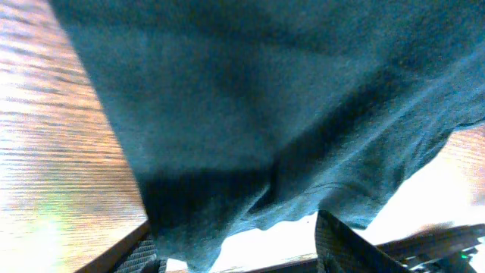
To get my fingers lined up with the T-shirt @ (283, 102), which way and how far do I move sideways in inches? Count right as positive. +0.5
wrist view, how much up or down to line the jaws with the T-shirt in inches? Use signs: + is up. +2.0
